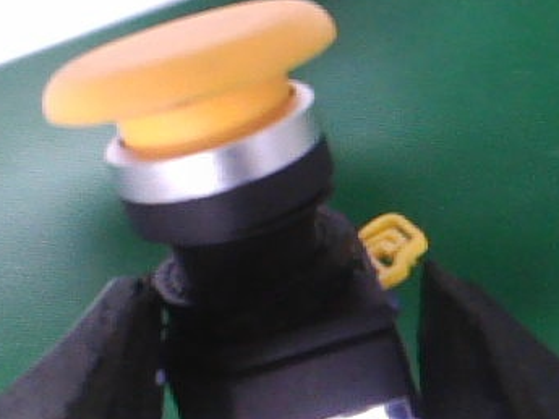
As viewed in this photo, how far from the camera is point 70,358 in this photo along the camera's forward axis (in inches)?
3.80

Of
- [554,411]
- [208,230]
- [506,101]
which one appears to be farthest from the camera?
[506,101]

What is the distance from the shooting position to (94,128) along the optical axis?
193 mm

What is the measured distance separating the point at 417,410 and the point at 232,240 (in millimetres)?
37

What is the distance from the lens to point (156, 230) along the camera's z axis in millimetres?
110

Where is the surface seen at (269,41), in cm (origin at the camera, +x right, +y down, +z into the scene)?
(-0.1, -2.3, 10.6)

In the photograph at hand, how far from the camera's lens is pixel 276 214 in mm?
107

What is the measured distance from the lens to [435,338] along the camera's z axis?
0.119 meters

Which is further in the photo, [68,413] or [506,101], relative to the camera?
[506,101]

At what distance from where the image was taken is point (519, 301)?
209 millimetres

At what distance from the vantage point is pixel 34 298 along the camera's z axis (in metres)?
0.202

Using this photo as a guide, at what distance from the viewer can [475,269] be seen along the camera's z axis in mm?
206

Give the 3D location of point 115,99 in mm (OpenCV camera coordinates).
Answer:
(-21, -14, 104)

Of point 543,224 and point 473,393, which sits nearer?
point 473,393

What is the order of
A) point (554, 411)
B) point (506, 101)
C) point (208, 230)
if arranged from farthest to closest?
point (506, 101) → point (208, 230) → point (554, 411)

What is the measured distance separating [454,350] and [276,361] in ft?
0.080

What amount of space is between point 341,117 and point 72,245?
0.243ft

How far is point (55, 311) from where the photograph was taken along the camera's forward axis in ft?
0.667

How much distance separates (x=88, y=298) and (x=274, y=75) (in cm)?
11.3

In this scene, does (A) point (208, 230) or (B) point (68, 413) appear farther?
(A) point (208, 230)

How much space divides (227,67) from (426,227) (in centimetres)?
11.1

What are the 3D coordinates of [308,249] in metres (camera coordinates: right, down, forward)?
(0.004, 0.006, 0.113)

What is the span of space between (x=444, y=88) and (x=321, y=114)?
0.102 feet
